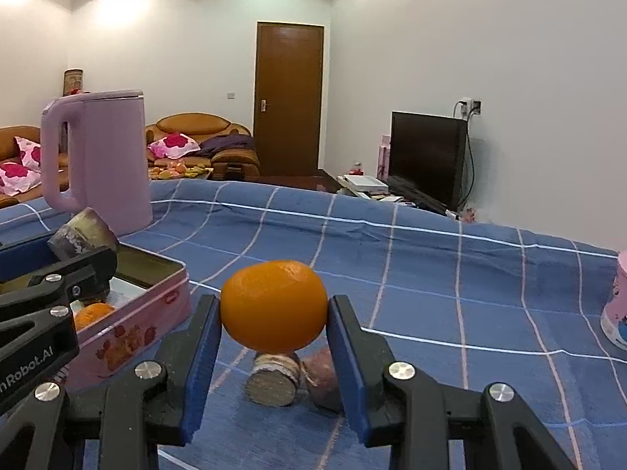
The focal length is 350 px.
The true width of the orange at pixel (271, 303) is 0.037 m.
